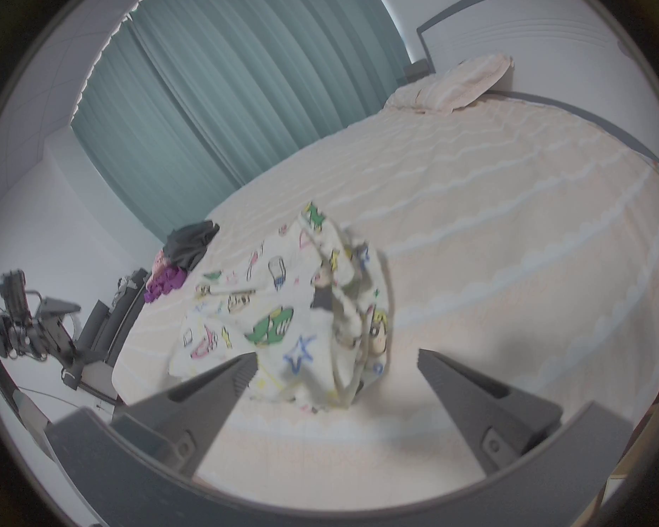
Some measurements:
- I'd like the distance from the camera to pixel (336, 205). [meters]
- Looks like 0.312 m.
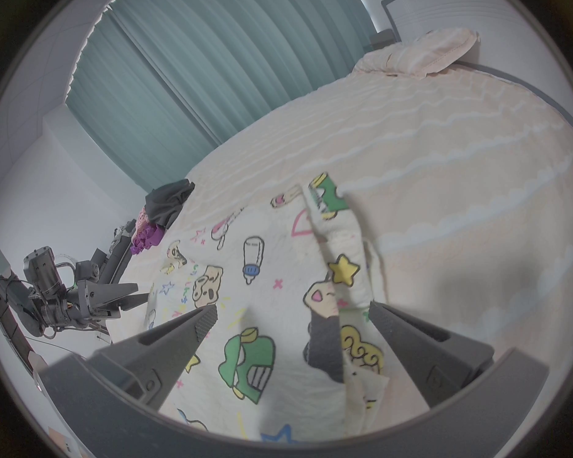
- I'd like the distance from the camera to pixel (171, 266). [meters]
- Looks like 0.202 m.
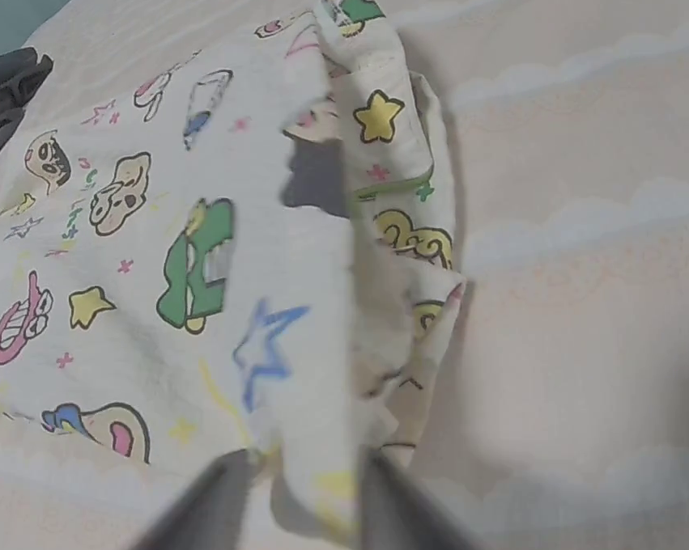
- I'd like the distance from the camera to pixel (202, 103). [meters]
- Looks like 0.148 m.
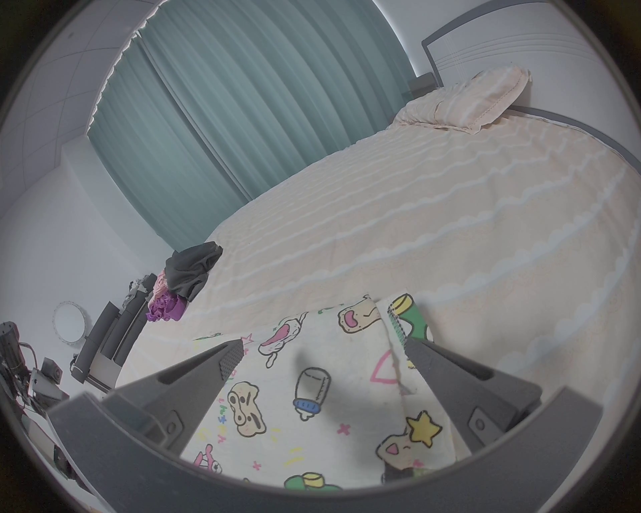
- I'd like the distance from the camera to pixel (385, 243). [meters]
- Looks like 0.216 m.
